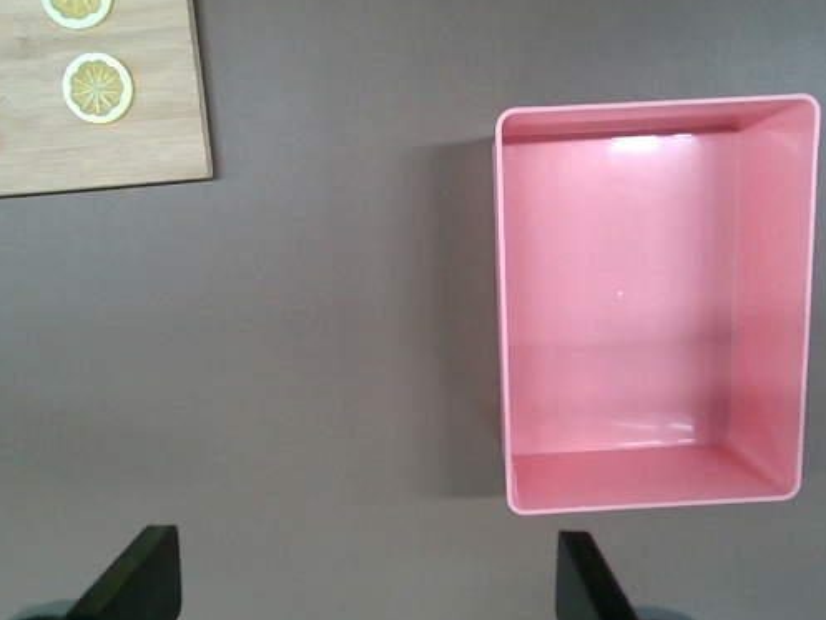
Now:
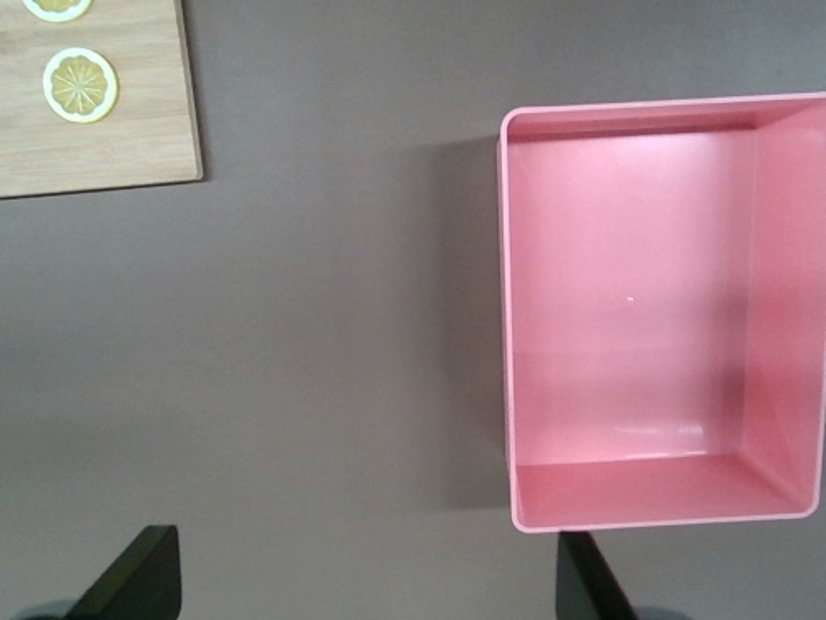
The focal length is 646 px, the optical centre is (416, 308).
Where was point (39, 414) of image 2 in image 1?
[51, 404]
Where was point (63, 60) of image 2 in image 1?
[82, 64]
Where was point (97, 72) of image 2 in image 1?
[114, 75]
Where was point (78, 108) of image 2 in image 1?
[96, 110]
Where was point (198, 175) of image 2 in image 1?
[208, 173]
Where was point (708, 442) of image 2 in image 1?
[696, 431]
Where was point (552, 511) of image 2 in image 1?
[546, 495]
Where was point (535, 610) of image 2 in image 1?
[531, 597]
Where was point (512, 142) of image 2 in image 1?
[507, 142]
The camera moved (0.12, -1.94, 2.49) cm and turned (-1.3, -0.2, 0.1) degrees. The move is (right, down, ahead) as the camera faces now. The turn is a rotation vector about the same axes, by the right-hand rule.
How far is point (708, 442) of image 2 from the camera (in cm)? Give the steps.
Match in image 1: (696, 431)
Lens distortion: small
With the camera's turn undone = (696, 431) rotated by (1.3, 0.2, -0.1) degrees = (698, 416)
Parallax in y = 416 - 442 = -26 px
Pixels from centre = 416 - 308 = 108 px
Depth = (focal length * move down - pixels from centre * move ahead) / parallax = (646 * (-1.94) - 108 * 2.49) / (-26) = (-1253.24 - 268.92) / (-26) = -1522.16 / (-26) = 58.5 cm
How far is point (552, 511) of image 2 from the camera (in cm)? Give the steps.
Match in image 1: (546, 495)
Lens distortion: small
With the camera's turn undone = (546, 495) rotated by (1.3, 0.2, -0.1) degrees = (548, 479)
Parallax in y = 479 - 511 = -32 px
Pixels from centre = 479 - 308 = 171 px
Depth = (focal length * move down - pixels from centre * move ahead) / parallax = (646 * (-1.94) - 171 * 2.49) / (-32) = (-1253.24 - 425.79) / (-32) = -1679.03 / (-32) = 52.5 cm
